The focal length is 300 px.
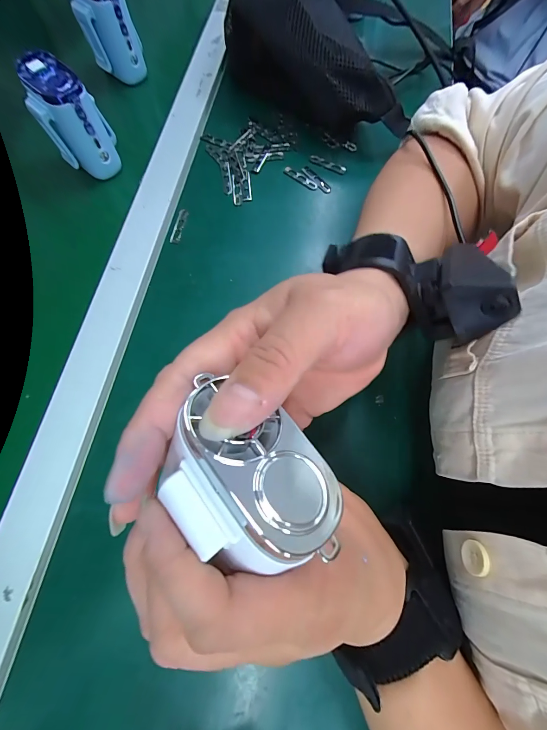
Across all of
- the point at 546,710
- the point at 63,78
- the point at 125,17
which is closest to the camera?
the point at 546,710

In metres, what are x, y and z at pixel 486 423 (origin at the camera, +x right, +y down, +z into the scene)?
(0.106, 0.029, 0.150)

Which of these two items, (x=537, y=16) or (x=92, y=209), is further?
(x=537, y=16)

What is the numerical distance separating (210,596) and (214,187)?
365mm

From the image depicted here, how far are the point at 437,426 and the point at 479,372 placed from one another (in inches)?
1.76

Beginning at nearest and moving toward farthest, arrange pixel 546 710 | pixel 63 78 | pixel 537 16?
pixel 546 710 → pixel 63 78 → pixel 537 16

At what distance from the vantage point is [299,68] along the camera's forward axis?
0.309 meters

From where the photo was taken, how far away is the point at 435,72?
38.6 centimetres

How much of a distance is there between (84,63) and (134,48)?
73 millimetres

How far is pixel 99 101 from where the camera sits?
1.345ft

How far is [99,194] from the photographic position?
0.349m

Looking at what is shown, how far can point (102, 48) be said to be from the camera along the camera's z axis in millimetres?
360

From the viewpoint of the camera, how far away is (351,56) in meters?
0.297

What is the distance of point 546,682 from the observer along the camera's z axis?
11.3 centimetres

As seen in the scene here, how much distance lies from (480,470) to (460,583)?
0.059 meters

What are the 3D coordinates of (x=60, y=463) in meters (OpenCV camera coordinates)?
(-0.169, 0.078, 0.239)

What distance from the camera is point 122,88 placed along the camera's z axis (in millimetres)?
398

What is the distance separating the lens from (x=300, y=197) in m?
0.331

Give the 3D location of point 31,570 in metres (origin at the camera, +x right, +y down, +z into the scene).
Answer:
(-0.170, 0.144, 0.212)

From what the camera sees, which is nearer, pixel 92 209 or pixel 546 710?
pixel 546 710

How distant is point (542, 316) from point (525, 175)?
10.6 centimetres

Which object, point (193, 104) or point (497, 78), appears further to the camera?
point (497, 78)

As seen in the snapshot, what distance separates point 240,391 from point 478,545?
142mm
